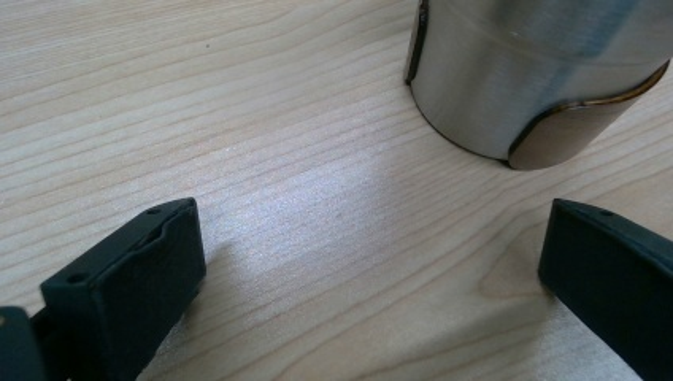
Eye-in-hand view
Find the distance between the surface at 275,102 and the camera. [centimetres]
12.3 cm

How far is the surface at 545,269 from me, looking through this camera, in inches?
3.6 in

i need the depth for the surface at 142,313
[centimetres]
6.4 cm

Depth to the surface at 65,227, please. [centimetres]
10.2 cm

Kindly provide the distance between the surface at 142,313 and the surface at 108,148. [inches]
2.9 in

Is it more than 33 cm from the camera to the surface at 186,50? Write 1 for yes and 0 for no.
0

